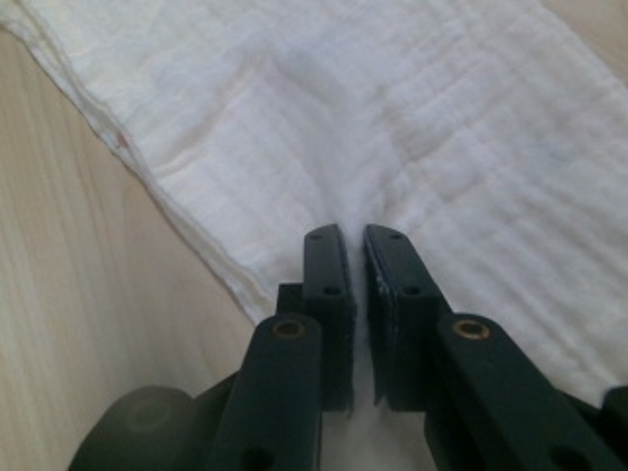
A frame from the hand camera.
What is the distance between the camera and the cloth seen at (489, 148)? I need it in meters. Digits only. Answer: 0.127
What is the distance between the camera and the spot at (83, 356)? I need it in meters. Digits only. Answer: 0.112
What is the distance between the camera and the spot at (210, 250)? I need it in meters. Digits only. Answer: 0.110
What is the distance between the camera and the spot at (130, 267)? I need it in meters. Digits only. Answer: 0.120
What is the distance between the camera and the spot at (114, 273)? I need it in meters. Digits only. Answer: 0.120
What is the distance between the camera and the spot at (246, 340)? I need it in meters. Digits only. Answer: 0.109
